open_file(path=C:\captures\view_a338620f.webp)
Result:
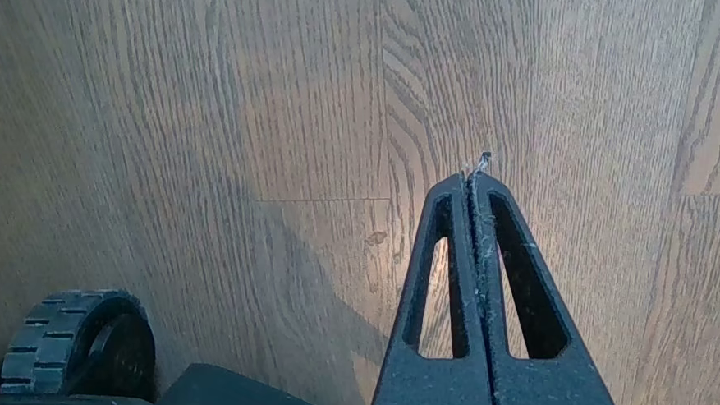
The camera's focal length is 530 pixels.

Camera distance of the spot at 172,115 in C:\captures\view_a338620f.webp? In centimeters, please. 47.4 cm
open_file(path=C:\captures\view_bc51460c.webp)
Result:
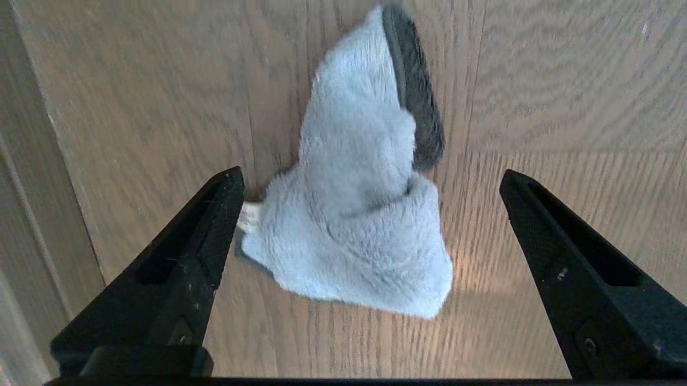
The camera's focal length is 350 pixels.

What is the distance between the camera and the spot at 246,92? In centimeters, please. 20.2 cm
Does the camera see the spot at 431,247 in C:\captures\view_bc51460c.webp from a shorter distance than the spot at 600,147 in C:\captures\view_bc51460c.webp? Yes
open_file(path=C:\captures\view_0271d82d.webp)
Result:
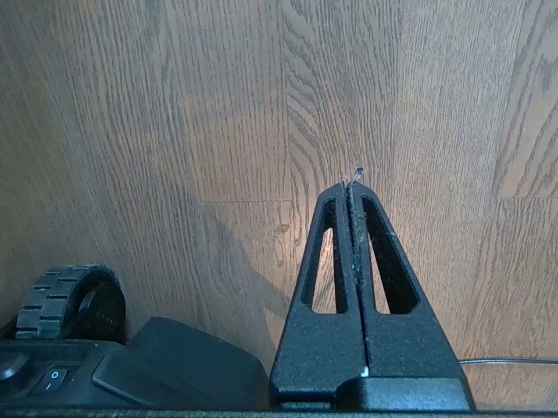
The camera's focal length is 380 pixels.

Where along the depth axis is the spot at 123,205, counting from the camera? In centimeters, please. 50.7 cm
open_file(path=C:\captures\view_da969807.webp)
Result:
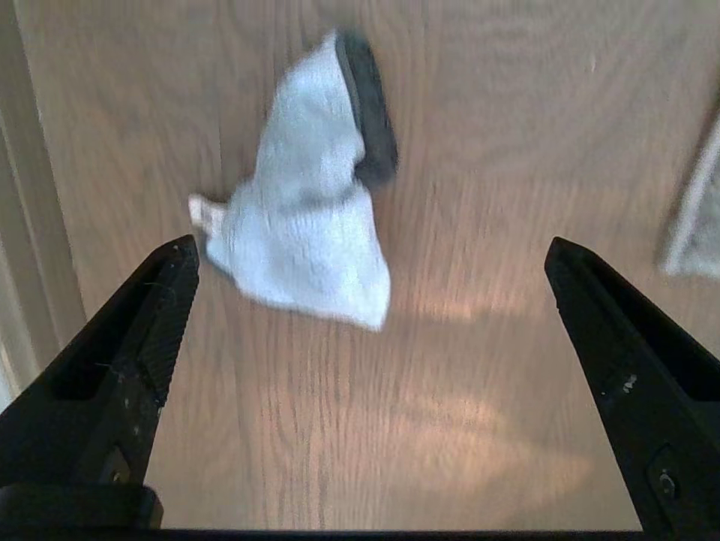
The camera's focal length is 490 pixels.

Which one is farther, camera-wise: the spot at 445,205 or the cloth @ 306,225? The spot at 445,205
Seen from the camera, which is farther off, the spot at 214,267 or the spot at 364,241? The spot at 214,267
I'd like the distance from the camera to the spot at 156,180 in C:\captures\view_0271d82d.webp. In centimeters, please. 48.7 cm
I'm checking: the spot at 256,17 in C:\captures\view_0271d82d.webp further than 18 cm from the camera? Yes
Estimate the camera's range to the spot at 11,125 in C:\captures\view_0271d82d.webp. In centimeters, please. 47.9 cm
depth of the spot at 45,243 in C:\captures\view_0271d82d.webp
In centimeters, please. 54.7 cm
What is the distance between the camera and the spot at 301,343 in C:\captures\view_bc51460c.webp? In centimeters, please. 25.6 cm
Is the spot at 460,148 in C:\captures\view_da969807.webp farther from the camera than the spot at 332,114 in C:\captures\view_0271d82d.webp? No
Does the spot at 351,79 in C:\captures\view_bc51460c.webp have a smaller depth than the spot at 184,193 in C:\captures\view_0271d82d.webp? Yes
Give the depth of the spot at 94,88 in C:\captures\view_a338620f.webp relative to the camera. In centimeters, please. 47.5 cm
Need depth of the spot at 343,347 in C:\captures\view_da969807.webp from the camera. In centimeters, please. 36.2 cm
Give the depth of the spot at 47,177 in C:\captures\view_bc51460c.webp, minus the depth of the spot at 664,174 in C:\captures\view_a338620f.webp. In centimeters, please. -21.6 cm
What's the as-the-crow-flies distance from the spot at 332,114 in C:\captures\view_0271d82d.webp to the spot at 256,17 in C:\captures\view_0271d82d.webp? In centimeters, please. 12.9 cm
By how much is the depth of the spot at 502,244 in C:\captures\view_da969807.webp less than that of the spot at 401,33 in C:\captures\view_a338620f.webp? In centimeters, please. 10.1 cm
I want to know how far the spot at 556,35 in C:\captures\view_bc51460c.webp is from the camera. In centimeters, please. 18.5 cm
